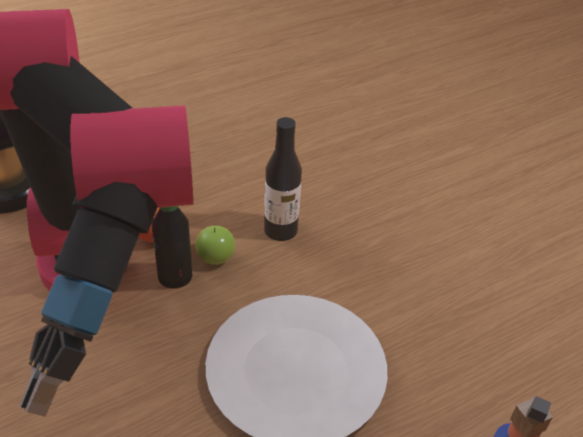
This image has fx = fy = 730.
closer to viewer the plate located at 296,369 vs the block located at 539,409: The block
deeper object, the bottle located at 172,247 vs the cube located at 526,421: The bottle
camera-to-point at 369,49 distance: 175.8 centimeters
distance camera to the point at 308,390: 104.7 centimeters
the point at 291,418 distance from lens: 101.0 centimeters
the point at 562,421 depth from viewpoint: 103.2 centimeters
